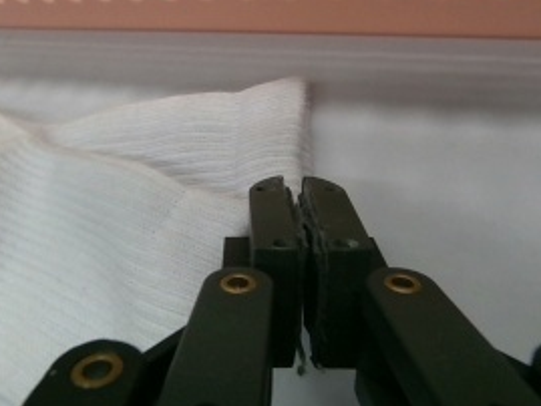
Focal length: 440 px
| the point at column 471, row 244 depth | 0.11 metres |
| depth at the point at column 441, row 19 | 0.13 metres |
| real distance the point at column 441, row 19 to the point at column 266, row 296 | 0.11 metres |
| depth to the point at column 318, row 394 | 0.10 metres |
| camera-to-point at column 409, row 93 distance | 0.13 metres |
| the point at column 519, row 155 vs the point at column 266, row 296 closest | the point at column 266, row 296 |
| the point at column 517, row 296 range from camera | 0.10 metres |
